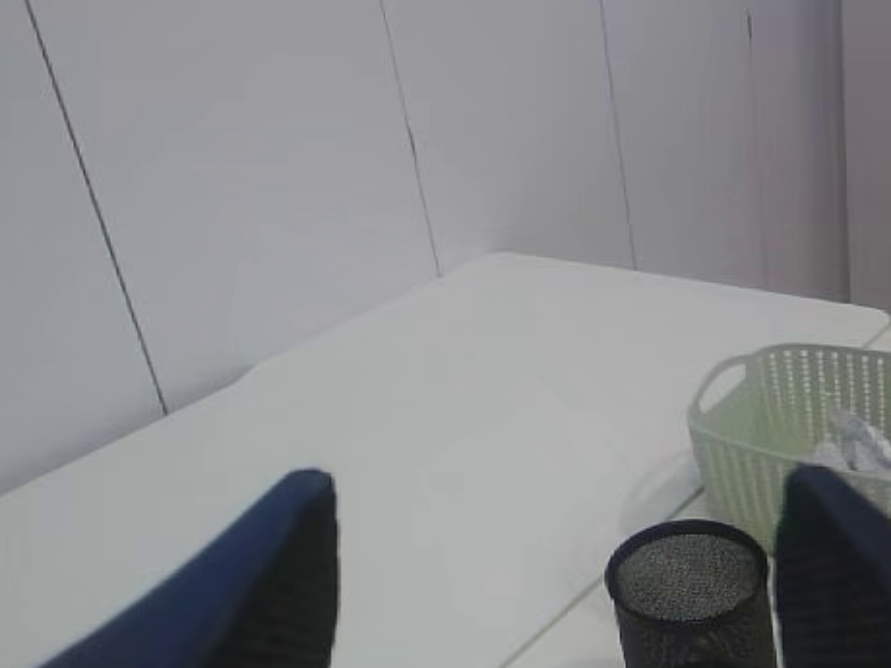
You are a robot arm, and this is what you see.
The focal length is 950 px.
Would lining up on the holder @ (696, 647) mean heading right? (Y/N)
Y
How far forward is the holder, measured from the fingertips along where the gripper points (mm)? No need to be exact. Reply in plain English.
Roughly 278 millimetres.
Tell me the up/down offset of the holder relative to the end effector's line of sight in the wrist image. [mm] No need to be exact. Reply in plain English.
I'd say 260 millimetres down.
